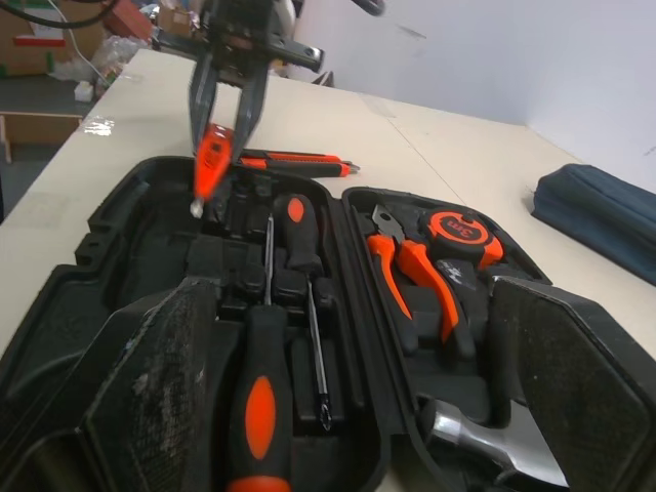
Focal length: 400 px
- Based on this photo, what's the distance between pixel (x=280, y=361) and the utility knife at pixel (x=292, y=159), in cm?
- The distance is about 25.5 cm.
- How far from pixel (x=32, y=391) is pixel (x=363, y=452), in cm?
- They're about 12.4 cm apart.
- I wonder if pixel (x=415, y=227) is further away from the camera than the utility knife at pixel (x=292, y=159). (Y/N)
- N
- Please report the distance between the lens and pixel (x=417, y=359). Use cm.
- About 21.2 cm from the camera.
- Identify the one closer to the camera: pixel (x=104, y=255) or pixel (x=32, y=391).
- That's pixel (x=32, y=391).
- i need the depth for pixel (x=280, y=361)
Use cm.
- It's roughly 17.6 cm from the lens.
